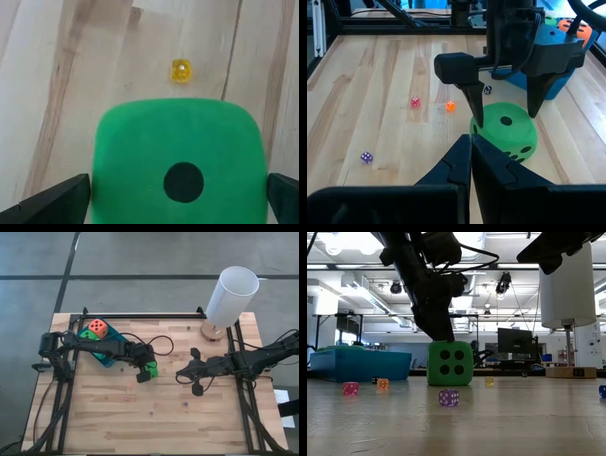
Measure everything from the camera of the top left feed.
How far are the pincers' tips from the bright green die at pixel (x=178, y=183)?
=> 0.2 in
